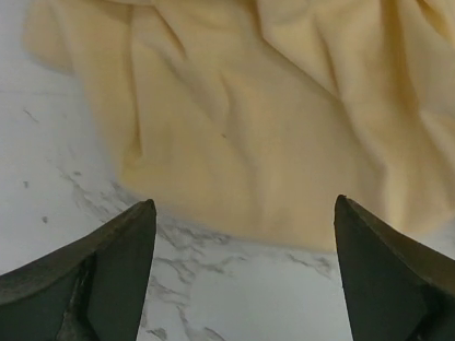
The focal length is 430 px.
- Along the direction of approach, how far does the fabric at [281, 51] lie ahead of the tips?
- Roughly 9.3 cm
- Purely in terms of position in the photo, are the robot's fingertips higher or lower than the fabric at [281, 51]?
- Lower
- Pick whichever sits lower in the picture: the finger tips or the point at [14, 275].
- The point at [14, 275]
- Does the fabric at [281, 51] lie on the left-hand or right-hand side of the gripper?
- Right
